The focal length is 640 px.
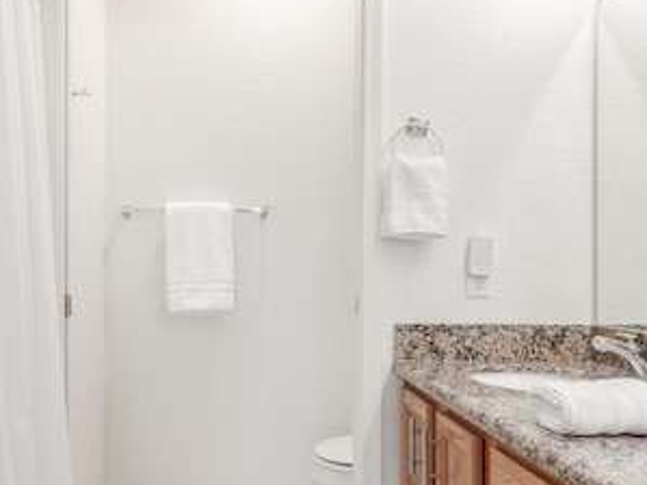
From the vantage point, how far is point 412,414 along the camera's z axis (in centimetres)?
175

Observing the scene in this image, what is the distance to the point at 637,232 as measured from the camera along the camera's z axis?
72.0 inches

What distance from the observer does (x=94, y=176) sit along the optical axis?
2.55 m

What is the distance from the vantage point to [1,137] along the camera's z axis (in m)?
1.26

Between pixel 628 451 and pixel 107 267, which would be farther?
pixel 107 267

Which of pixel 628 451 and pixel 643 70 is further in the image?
pixel 643 70

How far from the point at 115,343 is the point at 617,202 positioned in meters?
2.02

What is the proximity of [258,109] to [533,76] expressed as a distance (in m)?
1.28

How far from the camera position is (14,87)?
4.28 ft

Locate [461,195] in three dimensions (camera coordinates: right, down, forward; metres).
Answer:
(0.39, -0.13, 1.94)

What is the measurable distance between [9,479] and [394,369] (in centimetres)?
108

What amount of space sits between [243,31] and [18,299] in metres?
1.96

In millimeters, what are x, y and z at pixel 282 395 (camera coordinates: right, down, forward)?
(-200, 695, 2872)

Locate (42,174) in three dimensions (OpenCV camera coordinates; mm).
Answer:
(-666, -160, 1432)

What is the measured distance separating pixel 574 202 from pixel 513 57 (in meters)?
0.46

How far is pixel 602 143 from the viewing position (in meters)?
1.97

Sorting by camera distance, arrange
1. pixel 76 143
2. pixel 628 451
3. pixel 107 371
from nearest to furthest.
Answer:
pixel 628 451 < pixel 76 143 < pixel 107 371

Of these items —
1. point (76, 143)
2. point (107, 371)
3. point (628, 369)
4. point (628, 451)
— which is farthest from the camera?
point (107, 371)

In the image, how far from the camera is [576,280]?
1.99 m

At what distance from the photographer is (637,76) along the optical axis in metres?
1.85

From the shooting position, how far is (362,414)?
186 cm

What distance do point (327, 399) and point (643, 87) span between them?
1755mm
